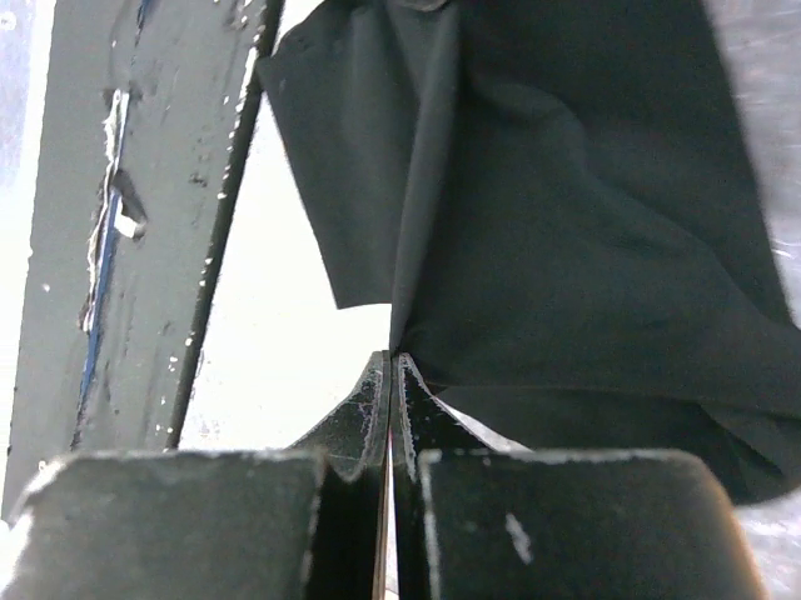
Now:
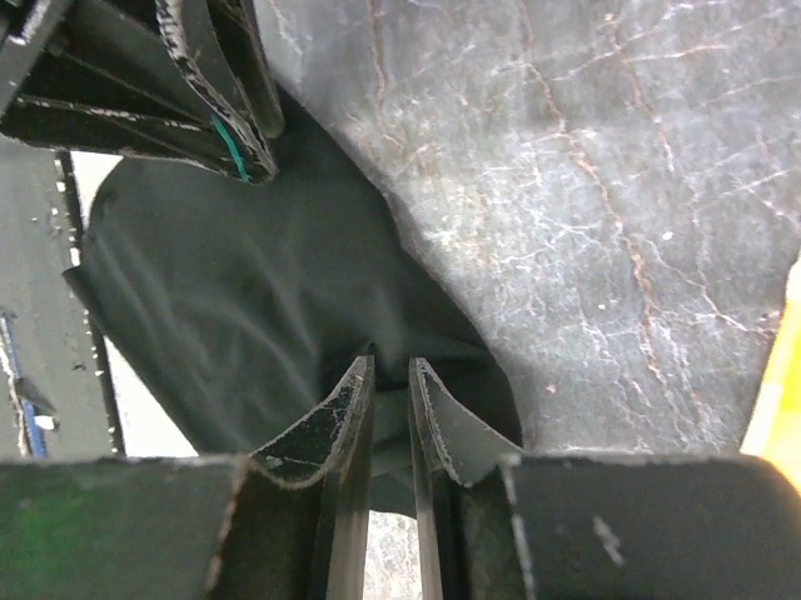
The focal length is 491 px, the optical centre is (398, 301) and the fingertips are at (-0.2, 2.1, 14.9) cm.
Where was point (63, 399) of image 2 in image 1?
[161, 209]
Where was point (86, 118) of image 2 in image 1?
out of view
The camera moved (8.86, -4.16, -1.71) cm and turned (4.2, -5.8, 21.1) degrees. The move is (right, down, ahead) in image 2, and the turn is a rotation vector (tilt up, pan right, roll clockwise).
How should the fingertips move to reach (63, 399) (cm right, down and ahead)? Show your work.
Match in image 1: (161, 209)
Lens distortion: small
Corrected for the turn = (161, 209) rotated by (-4.2, 5.8, -21.1) degrees = (210, 326)
Shift in x = 210 - 63 = 147 px
Pixels from centre = 210 - 398 = -188 px
Depth = (focal length * move right - pixels from centre * move ahead) / shift = (491 * 8.86 - (-188) * (-1.71)) / 147 = (4350.26 - 321.48) / 147 = 4028.78 / 147 = 27.4 cm
Right of the camera ~ -18.9 cm
Down from the camera ~ 5.6 cm
From the fingertips = (right, down, depth) - fingertips = (-18.9, 5.6, 27.4) - (-0.2, 2.1, 14.9) = (-18.7, 3.5, 12.5) cm
Between the fingers? no
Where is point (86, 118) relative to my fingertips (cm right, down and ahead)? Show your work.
Match in image 1: out of view, so can't triangulate
Depth ~ 13.2 cm
Right of the camera = (x - centre x) * depth / focal length = (86 - 398) * 13.2 / 491 = -8.4 cm
Down from the camera = (y - centre y) * depth / focal length = (118 - 301) * 13.2 / 491 = -4.9 cm
From the fingertips = (right, down, depth) - fingertips = (-8.4, -4.9, 13.2) - (-0.2, 2.1, 14.9) = (-8.2, -7.0, -1.7) cm
Between the fingers? no
